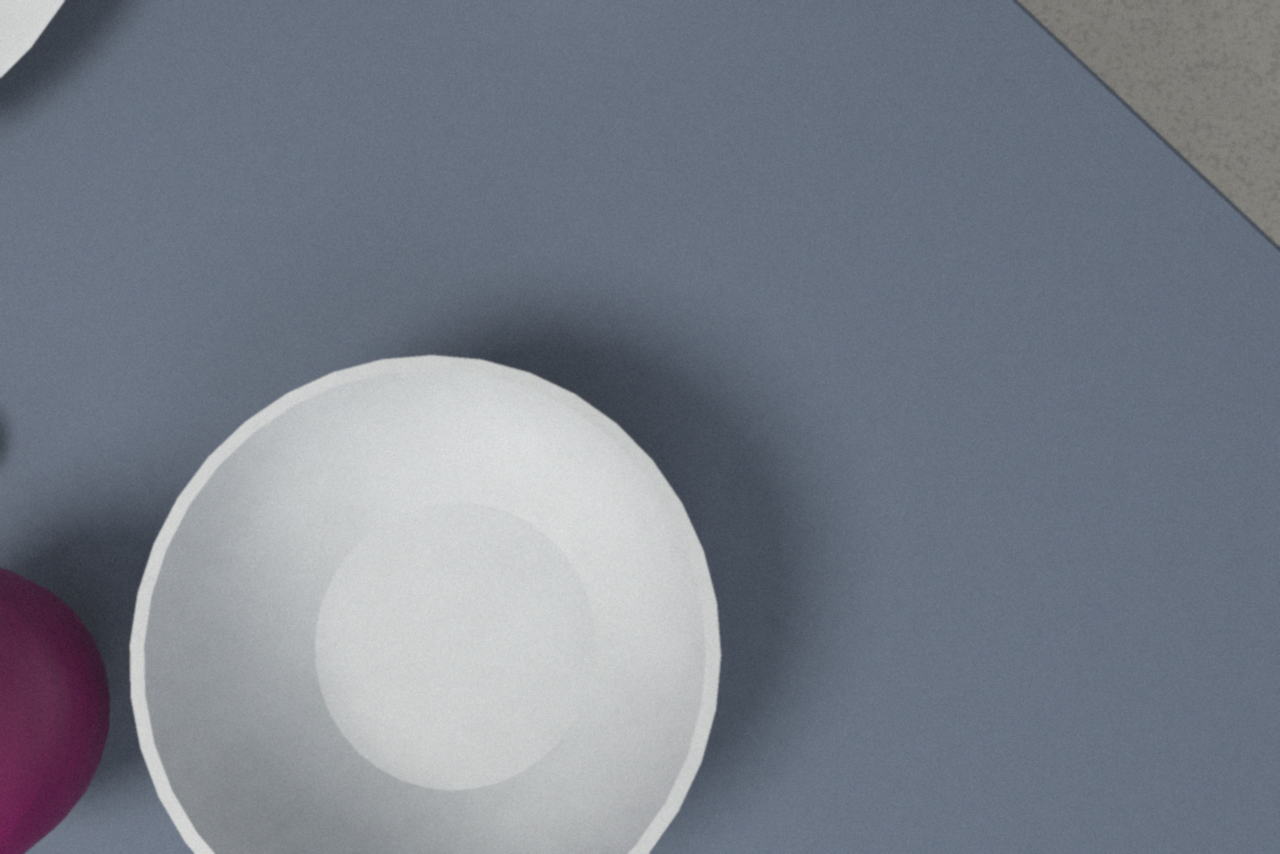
range to the spot at pixel (252, 633) = 28.9 centimetres.
the bowl @ (425, 626) depth estimate = 29.5 centimetres.
sensor-to-spot at pixel (119, 145) distance = 32.0 centimetres.
the spot at pixel (242, 622) distance from viewpoint = 28.7 centimetres.
the spot at pixel (185, 528) depth (from camera) = 27.0 centimetres.
the spot at pixel (252, 633) distance from the bowl @ (425, 626) = 3.9 centimetres.
distance from camera to the spot at pixel (91, 299) = 31.5 centimetres.
